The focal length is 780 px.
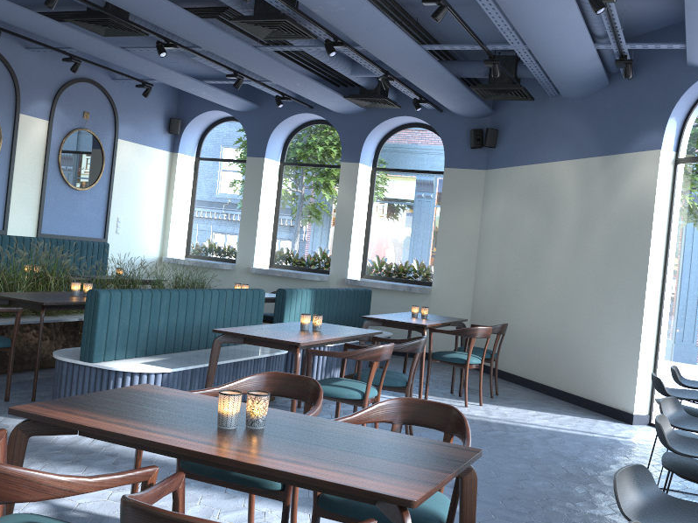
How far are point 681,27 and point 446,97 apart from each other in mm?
2941

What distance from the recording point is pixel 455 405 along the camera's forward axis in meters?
7.55

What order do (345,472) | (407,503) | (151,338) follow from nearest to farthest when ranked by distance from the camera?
(407,503) < (345,472) < (151,338)

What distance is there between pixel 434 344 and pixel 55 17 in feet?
20.7

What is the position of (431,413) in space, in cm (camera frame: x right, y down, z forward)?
(35, 64, 327)

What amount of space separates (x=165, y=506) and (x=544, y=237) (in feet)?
20.3

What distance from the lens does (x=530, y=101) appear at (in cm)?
960

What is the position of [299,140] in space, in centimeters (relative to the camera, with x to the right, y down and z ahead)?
(-77, -191, 1225)

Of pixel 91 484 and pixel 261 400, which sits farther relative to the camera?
pixel 261 400

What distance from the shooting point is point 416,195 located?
11.4 metres

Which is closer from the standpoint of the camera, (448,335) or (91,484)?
(91,484)

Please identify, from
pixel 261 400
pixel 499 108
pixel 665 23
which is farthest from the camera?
pixel 499 108

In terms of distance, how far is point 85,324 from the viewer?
5.39 meters

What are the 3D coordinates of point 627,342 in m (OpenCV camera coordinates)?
(2.75, 0.80, 7.59)

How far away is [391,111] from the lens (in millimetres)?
11089

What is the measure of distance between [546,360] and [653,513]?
268 inches

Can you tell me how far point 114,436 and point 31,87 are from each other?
8.67 metres

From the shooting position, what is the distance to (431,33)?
8600mm

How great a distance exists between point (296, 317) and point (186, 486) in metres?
3.67

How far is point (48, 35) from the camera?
8499mm

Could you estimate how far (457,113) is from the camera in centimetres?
1043

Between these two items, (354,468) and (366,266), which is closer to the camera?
(354,468)

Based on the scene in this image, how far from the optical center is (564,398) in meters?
8.41
